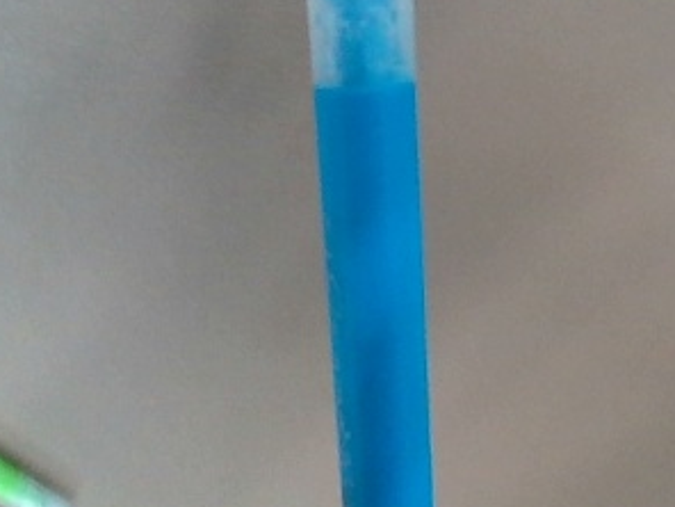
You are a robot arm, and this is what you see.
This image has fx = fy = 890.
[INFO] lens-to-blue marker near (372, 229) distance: 12.9 cm
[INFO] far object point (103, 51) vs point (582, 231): point (582, 231)
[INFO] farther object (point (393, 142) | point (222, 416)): point (222, 416)
